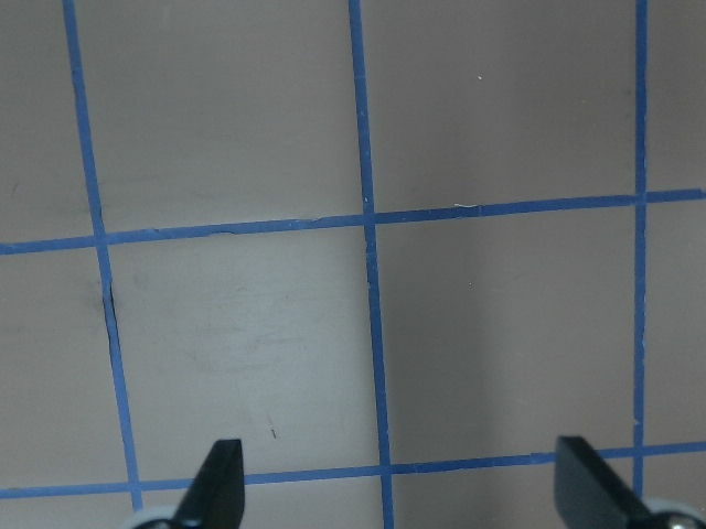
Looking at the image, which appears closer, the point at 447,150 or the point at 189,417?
the point at 447,150

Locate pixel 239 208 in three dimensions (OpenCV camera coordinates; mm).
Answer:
(-105, -49, 452)

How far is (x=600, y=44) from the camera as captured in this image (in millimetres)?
432

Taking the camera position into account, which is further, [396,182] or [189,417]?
[189,417]

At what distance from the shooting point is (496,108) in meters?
0.440

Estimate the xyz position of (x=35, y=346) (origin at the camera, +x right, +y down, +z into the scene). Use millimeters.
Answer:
(-297, 77, 469)

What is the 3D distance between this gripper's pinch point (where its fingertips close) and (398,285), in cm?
30.4

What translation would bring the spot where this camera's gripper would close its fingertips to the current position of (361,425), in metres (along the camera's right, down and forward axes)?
(-0.009, 0.094, 0.319)

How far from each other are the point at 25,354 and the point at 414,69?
43.5cm

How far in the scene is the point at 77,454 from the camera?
484mm

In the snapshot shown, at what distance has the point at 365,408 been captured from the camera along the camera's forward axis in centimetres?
47.7

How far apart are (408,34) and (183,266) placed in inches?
11.07

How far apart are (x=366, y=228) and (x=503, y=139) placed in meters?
0.142

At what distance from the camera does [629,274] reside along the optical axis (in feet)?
1.507

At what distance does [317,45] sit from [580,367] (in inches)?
14.65

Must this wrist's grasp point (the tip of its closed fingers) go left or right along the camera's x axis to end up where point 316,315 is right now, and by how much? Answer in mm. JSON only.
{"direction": "left", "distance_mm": 50}

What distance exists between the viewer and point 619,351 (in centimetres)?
46.9

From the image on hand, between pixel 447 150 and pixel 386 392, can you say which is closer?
pixel 447 150

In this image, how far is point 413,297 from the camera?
46.3 cm

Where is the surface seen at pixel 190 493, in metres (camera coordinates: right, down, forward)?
(-0.038, 0.053, 0.116)

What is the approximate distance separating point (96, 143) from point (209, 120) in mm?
101

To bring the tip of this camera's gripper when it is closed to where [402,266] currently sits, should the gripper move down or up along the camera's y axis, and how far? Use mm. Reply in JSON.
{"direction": "up", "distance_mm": 56}

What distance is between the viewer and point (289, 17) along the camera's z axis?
16.91 inches

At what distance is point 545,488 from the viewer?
0.488 metres

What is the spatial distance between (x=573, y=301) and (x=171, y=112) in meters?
0.393
